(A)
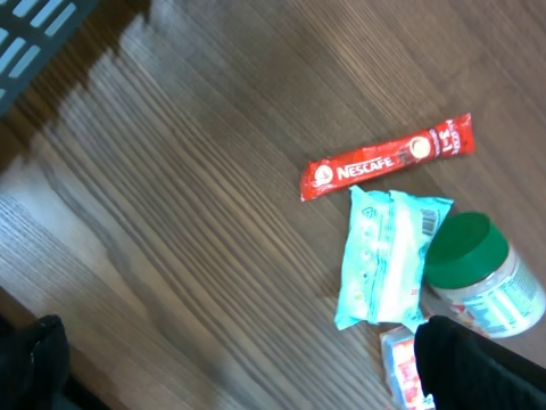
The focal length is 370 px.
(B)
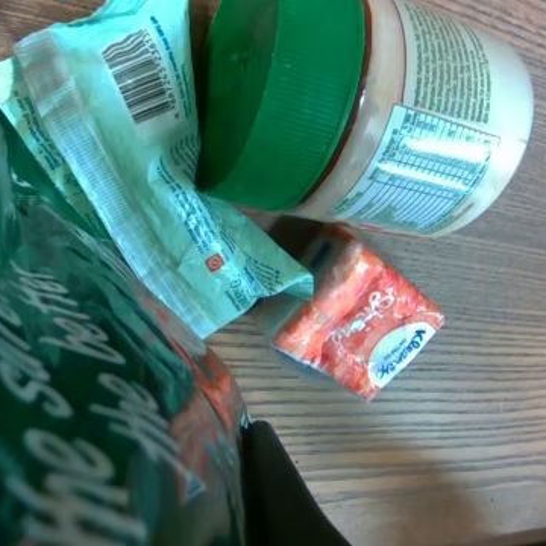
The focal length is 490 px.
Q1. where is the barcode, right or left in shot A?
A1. Right.

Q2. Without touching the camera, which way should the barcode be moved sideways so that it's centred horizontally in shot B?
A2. Right.

